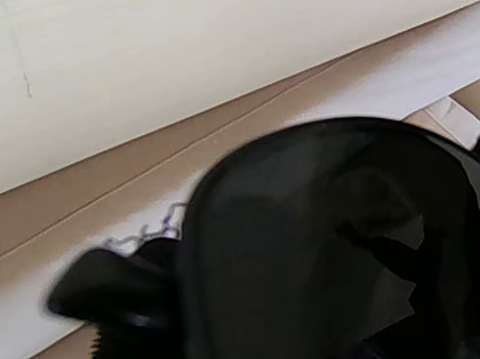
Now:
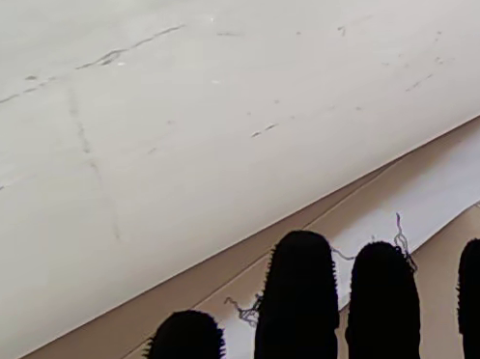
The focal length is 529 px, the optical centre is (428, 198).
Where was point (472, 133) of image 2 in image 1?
[426, 37]
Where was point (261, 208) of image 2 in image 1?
[194, 85]
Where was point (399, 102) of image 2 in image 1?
out of view
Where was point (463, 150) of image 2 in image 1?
[415, 53]
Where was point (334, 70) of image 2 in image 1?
out of view
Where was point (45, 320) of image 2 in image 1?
out of view
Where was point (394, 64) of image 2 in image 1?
out of view
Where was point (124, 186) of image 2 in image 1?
[32, 21]
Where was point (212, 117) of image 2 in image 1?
out of view
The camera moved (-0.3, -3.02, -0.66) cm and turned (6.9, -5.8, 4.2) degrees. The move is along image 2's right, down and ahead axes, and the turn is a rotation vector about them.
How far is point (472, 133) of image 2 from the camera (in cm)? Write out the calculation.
Same point in image 1: (426, 37)
Lens distortion: small
Without the rotation = (426, 37) rotated by (-6.9, 5.8, -4.2) degrees = (470, 103)
Disparity in y = 103 - 133 = -30 px
Pixels from centre = 103 - 198 = -95 px
Depth = (focal length · move down - pixels from centre · move ahead) / disparity = (529 · (-3.02) - (-95) · (-0.66)) / (-30) = (-1597.58 - 62.7) / (-30) = -1660.28 / (-30) = 55.3 cm
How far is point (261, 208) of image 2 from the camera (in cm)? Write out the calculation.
Same point in image 1: (194, 85)
Lens distortion: small
Without the rotation = (194, 85) rotated by (-6.9, 5.8, -4.2) degrees = (254, 168)
Disparity in y = 168 - 208 = -40 px
Pixels from centre = 168 - 198 = -30 px
Depth = (focal length · move down - pixels from centre · move ahead) / disparity = (529 · (-3.02) - (-30) · (-0.66)) / (-40) = (-1597.58 - 19.8) / (-40) = -1617.38 / (-40) = 40.4 cm
